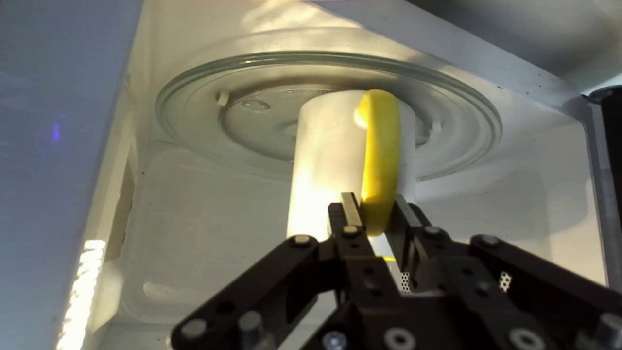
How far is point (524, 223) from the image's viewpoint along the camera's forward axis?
0.264m

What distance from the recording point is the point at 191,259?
37.1cm

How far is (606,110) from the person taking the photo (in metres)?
0.232

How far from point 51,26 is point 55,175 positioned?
0.154 ft

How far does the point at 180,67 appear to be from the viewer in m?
0.195

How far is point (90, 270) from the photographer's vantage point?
105mm

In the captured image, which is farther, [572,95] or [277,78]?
[572,95]

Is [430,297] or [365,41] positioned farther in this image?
[365,41]

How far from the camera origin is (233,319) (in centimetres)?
8.3

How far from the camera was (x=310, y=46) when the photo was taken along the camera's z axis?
0.176 meters

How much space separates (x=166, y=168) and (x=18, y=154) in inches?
11.21

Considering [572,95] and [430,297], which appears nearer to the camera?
[430,297]

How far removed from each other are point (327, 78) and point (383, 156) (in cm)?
7.1

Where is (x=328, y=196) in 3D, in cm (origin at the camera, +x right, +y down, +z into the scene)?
(1.2, 1.2, 17.8)

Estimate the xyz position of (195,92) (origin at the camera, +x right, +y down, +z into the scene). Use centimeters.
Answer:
(-7.2, -5.4, 21.8)

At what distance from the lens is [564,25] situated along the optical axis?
20.3 centimetres

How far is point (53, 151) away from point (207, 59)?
109 millimetres

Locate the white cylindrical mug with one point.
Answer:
(326, 155)
